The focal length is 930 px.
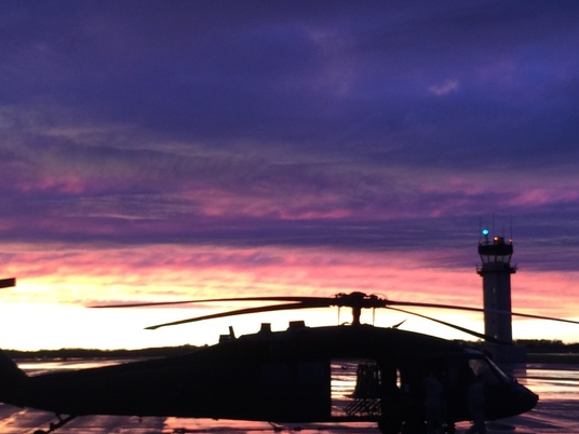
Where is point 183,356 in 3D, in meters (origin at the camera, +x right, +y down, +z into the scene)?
(-2.69, 3.56, 23.46)

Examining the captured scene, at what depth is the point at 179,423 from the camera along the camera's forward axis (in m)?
32.7

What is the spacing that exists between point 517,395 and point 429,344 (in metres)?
2.84

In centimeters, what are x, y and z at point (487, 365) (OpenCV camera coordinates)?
(515, 387, 2393)

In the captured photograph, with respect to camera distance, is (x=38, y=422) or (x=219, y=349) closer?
(x=219, y=349)

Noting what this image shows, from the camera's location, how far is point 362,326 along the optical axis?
2270 centimetres

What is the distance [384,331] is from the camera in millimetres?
22826

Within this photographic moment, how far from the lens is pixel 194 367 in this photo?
22.5 meters

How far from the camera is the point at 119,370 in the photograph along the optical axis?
2290cm

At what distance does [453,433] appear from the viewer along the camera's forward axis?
23.4m

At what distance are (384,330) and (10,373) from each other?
31.1 feet

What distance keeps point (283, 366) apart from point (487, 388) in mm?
5388

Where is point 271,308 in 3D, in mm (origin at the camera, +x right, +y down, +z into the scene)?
(-415, 2148, 21690)

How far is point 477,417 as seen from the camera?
22.8m

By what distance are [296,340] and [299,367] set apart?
669mm

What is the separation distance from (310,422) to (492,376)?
16.5 ft

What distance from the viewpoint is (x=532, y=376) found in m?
68.5

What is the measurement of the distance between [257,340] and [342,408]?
6613 mm

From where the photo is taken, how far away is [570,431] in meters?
27.2
